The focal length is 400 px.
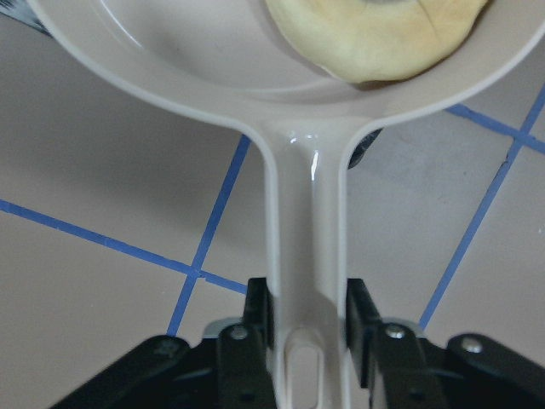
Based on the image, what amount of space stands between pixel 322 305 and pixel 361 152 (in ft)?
0.759

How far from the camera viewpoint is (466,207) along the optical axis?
38.4 cm

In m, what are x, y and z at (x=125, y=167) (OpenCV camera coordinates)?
(-0.138, -0.032, 0.358)

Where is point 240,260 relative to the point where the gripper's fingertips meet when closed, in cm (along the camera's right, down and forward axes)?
(-4.9, 1.6, 22.5)

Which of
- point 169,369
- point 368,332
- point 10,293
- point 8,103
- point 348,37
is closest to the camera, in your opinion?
point 169,369

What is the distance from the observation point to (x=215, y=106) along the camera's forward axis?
0.163m

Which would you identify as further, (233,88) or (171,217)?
(171,217)

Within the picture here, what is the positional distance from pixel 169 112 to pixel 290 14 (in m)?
0.193

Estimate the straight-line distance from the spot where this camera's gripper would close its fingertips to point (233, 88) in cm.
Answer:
10.5

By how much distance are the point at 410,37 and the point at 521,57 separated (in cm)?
5.9

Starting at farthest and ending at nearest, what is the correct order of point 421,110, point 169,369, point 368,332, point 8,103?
point 8,103 → point 421,110 → point 368,332 → point 169,369

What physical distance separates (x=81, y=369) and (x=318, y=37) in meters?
0.391

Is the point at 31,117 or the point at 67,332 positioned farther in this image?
the point at 67,332

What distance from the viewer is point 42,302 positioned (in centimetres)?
38.2

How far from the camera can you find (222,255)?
0.382 metres

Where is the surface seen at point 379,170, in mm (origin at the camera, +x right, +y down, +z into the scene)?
(93, -30, 372)

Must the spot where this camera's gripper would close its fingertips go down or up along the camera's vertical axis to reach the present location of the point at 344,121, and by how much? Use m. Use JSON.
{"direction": "up", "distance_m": 0.070}

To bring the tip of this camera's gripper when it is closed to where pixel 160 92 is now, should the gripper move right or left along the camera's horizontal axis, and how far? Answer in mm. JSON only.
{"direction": "left", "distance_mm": 57}

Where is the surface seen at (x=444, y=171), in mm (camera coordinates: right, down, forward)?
(155, -30, 375)

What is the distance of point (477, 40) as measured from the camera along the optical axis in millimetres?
177

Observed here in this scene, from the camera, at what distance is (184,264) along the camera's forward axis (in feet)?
1.254

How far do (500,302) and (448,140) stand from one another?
0.596 feet

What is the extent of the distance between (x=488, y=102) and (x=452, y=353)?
0.323 meters

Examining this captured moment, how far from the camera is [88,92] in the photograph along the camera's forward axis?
34.2 cm

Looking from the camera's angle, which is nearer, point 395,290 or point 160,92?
point 160,92

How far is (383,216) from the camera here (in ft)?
1.255

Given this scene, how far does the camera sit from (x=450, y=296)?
40.6 cm
